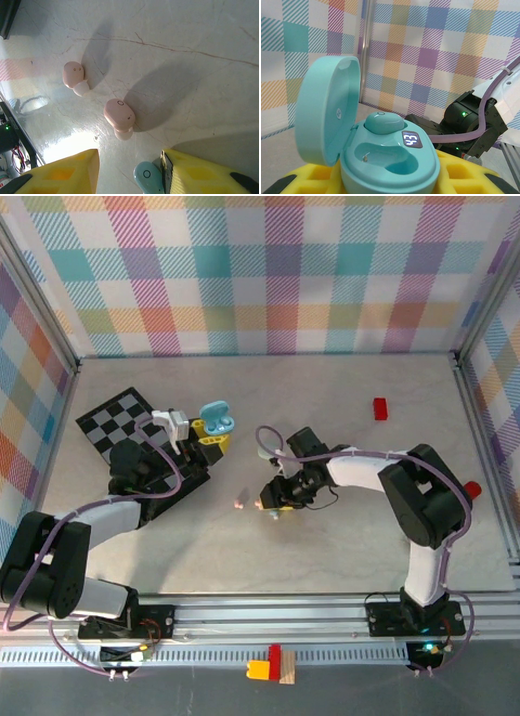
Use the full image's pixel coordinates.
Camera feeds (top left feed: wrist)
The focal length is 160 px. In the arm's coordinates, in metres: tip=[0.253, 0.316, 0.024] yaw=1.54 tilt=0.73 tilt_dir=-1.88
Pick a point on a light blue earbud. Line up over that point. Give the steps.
Light blue earbud: at (147, 178)
Going straight down, the gripper lands at: (143, 147)
Gap right in the picture ≈ 0.008 m
Gap up in the picture ≈ -0.014 m
Picture right, in the arm's axes = (cos(yaw), sin(yaw)) = (cos(1.54), sin(1.54)) = (0.031, 1.000)
Picture up, in the arm's axes = (-sin(yaw), cos(yaw)) = (-1.000, 0.031)
Move = gap right × picture right + gap up × picture up = 0.008 × (0.031, 1.000) + (-0.014) × (-1.000, 0.031) = (0.014, 0.008) m
New position = tip + move = (0.253, 0.316) + (0.014, 0.008) = (0.267, 0.324) m
Length of the move = √(0.014² + 0.008²) = 0.016 m
Lined up to begin with (within 0.02 m)? 0.016 < 0.02, so yes
